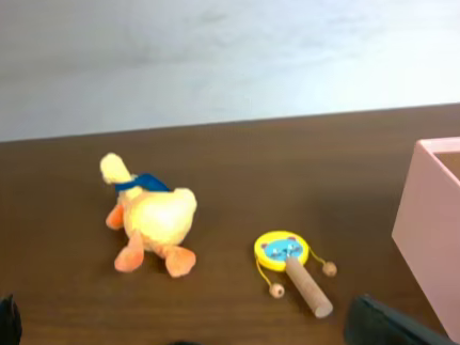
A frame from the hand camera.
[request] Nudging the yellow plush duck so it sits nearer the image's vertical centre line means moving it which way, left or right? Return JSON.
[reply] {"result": "right"}
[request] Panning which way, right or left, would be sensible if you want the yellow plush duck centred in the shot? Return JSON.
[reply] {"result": "left"}
